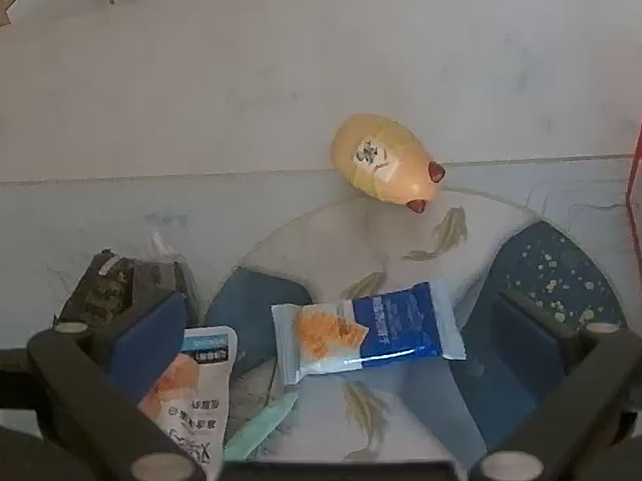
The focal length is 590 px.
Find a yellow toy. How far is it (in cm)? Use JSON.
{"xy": [376, 154], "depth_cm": 35.7}
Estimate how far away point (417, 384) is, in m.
0.29
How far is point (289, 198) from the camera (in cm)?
40.3
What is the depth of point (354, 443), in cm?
27.0
